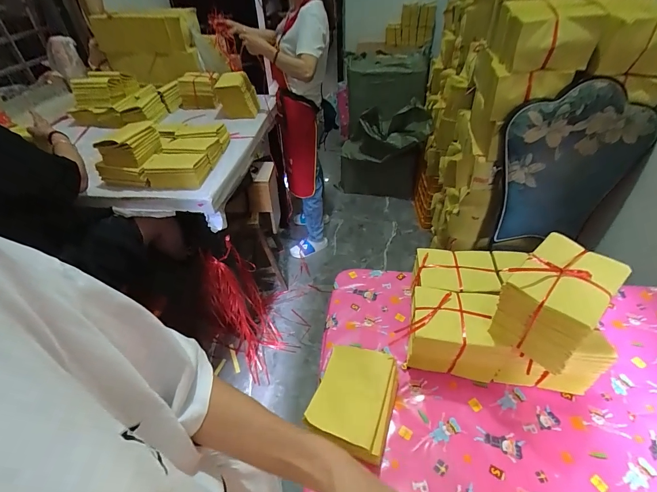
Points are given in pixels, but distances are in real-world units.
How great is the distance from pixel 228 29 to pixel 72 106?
3.063 feet

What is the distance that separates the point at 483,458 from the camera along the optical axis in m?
0.553

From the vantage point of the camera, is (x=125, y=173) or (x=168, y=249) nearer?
(x=125, y=173)

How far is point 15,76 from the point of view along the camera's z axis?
5.613 feet

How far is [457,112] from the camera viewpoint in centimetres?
156.8

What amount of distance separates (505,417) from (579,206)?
3.068ft

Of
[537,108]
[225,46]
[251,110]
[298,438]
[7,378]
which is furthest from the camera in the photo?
[225,46]

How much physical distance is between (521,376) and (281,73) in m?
1.657

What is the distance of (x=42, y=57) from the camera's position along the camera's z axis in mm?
1698

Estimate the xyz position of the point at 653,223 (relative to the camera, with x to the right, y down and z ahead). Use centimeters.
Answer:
(136.2, -9.5, 137.9)

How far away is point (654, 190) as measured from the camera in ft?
4.306

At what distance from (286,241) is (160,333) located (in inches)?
69.71

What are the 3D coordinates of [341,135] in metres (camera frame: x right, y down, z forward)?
(0.095, -0.816, 2.429)

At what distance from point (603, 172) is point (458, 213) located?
0.520 m

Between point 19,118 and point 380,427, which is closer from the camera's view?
point 380,427

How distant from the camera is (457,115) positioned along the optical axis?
159.6cm

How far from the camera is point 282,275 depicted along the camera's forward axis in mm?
1831

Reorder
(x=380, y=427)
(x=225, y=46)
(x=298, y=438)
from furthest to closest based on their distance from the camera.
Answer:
1. (x=225, y=46)
2. (x=380, y=427)
3. (x=298, y=438)

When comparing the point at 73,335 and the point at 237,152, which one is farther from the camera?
the point at 237,152

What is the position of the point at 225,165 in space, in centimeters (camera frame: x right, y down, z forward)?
(-42.8, -33.2, 136.5)

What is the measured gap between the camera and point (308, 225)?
1861 millimetres

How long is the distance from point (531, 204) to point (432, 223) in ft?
2.217

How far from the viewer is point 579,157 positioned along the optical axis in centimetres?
108.7
